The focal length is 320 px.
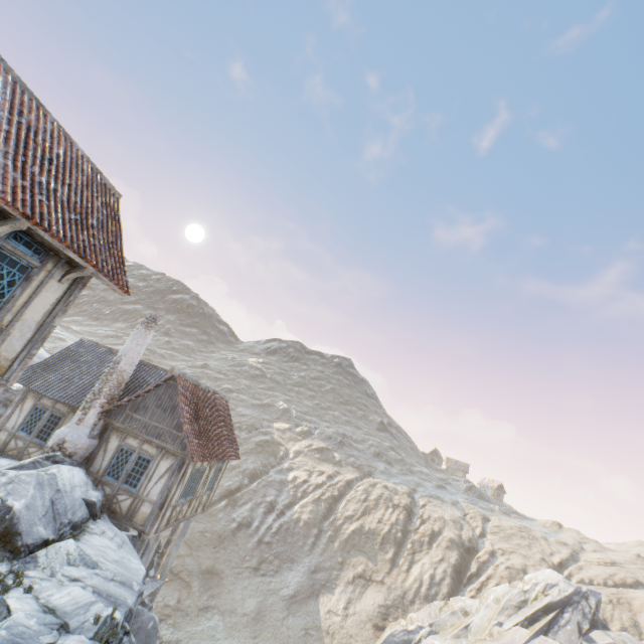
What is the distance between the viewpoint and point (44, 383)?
597 inches

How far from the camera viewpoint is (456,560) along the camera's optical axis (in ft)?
118

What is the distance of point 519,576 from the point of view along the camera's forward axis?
33.9 metres

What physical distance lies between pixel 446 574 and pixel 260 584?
19309mm

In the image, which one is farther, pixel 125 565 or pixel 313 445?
pixel 313 445

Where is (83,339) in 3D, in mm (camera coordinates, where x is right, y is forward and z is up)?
(-13626, 18359, -1004)

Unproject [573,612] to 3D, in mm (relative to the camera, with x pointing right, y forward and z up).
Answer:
(17311, 22203, -20018)

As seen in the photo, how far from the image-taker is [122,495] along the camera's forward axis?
42.5 ft

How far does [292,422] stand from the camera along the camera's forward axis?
70.2 meters

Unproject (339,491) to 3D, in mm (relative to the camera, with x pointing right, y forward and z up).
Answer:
(2545, 46531, -24502)

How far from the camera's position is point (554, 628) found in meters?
21.8

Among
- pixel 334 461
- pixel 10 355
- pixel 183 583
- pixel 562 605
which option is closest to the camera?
pixel 10 355

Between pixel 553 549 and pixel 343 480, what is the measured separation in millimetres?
28842

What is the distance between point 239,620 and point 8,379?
28.3m

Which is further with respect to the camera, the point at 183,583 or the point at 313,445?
the point at 313,445

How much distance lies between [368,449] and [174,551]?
6091 centimetres

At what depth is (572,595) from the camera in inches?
910

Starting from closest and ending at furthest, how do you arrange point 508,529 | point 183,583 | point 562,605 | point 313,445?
point 562,605 → point 183,583 → point 508,529 → point 313,445

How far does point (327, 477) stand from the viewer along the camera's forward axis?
163ft

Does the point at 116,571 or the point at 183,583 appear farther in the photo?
the point at 183,583

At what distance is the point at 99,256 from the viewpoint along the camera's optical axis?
7898mm

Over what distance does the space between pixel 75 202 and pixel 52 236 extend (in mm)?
1793

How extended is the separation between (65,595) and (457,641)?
98.3 ft
